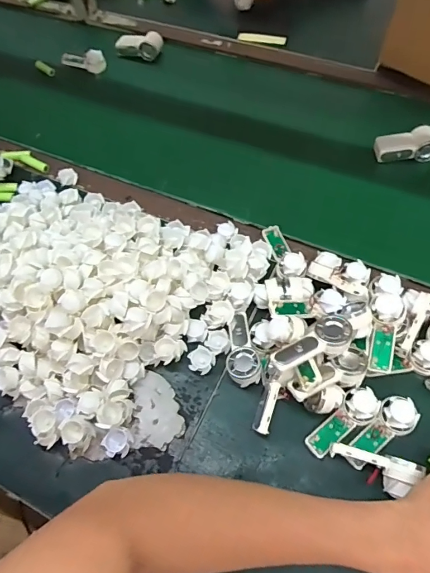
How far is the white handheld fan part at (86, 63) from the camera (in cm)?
85.4
